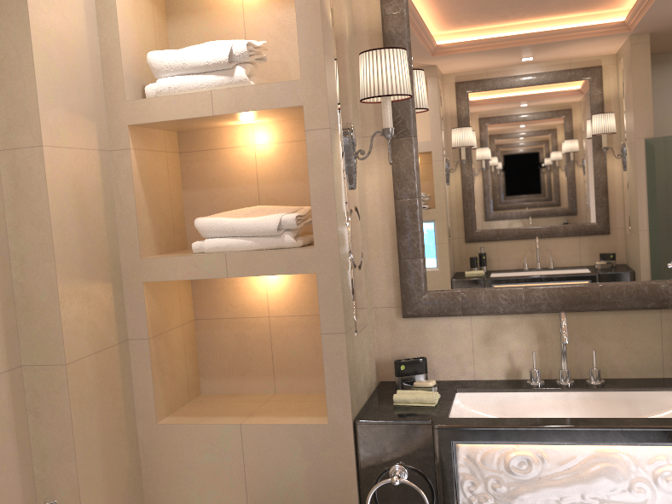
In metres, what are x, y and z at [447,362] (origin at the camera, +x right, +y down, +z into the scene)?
(0.41, 0.41, 2.81)

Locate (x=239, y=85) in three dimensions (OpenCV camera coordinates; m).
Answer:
(-0.31, -0.53, 2.41)

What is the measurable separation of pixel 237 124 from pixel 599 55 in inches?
49.9

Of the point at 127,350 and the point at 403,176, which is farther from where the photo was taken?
the point at 403,176

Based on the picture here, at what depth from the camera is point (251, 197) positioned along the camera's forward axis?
9.20 ft

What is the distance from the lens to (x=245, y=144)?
2790 millimetres

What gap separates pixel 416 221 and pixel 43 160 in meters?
1.29

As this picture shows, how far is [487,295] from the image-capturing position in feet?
8.92

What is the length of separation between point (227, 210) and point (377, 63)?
80 cm

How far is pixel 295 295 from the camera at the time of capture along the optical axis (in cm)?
280

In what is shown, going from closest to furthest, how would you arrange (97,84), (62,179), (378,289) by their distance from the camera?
(62,179) < (97,84) < (378,289)

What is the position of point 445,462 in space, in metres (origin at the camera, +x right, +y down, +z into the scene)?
(0.33, 0.64, 2.29)

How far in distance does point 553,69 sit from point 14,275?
187 cm

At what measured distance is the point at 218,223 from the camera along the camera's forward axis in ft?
8.21

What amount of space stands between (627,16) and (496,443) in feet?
4.82

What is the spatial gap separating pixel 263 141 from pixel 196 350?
0.84 metres

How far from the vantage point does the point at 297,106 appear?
7.70 ft

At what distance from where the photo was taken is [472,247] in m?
2.73

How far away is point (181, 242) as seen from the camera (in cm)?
283

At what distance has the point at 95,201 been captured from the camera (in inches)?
94.6

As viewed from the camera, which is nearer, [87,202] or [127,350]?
[87,202]

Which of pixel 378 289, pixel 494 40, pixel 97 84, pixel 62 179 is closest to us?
pixel 62 179
